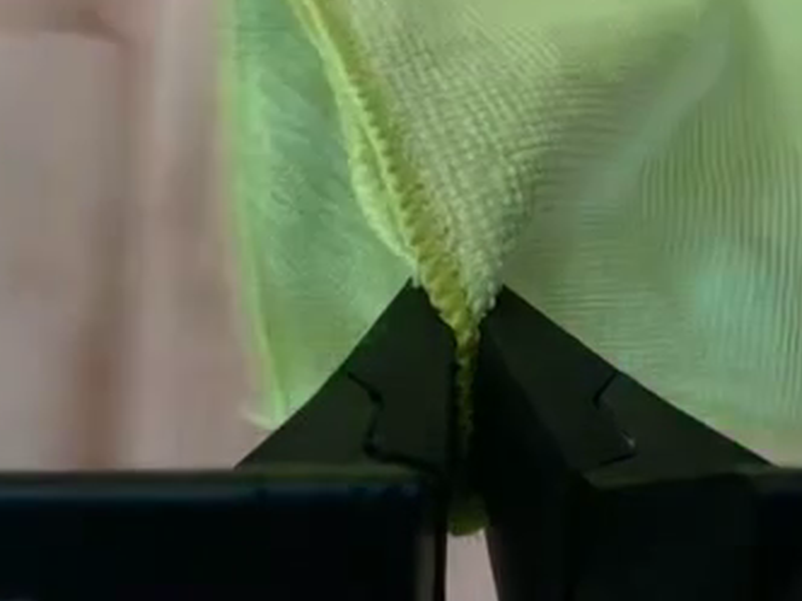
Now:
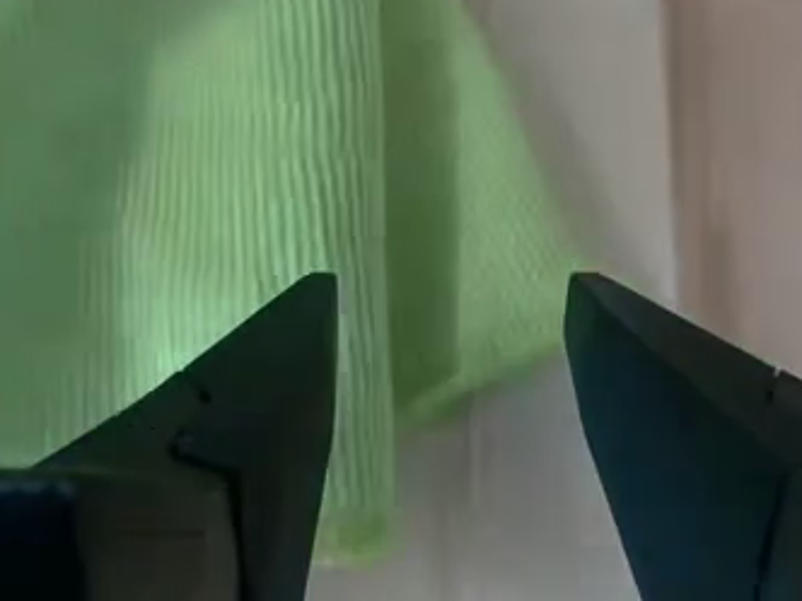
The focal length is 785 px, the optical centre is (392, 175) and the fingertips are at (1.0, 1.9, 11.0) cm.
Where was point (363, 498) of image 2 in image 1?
[799, 408]
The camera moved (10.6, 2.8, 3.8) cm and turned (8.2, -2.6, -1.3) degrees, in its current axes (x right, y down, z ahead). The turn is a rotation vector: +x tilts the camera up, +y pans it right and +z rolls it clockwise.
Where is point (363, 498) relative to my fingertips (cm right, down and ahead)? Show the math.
Match in image 1: (799, 408)
Lens distortion: small
Corrected for the turn = (799, 408) rotated by (-8.2, 2.6, 1.3) degrees = (863, 555)
Shift in x = 863 - 363 = 500 px
Pixels from centre = 863 - 392 = 471 px
Depth = (focal length * move right - pixels from centre * move ahead) / shift = (785 * 10.6 - 471 * 3.8) / 500 = (8321 - 1789.8) / 500 = 6531.2 / 500 = 13.1 cm
Right of the camera = (x - centre x) * depth / focal length = (363 - 392) * 13.1 / 785 = -0.5 cm
Down from the camera = (y - centre y) * depth / focal length = (498 - 175) * 13.1 / 785 = 5.4 cm
Offset = (right, down, depth) - fingertips = (-0.5, 5.4, 13.1) - (1.0, 1.9, 11.0) = (-1.5, 3.5, 2.1) cm
Between the fingers? no
